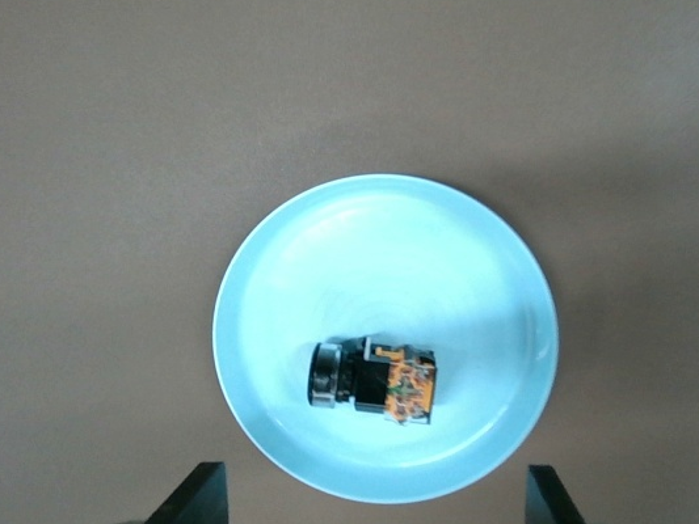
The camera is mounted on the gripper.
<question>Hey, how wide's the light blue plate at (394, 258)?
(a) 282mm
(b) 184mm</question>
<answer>(b) 184mm</answer>
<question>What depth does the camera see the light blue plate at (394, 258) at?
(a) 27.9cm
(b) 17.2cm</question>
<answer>(a) 27.9cm</answer>
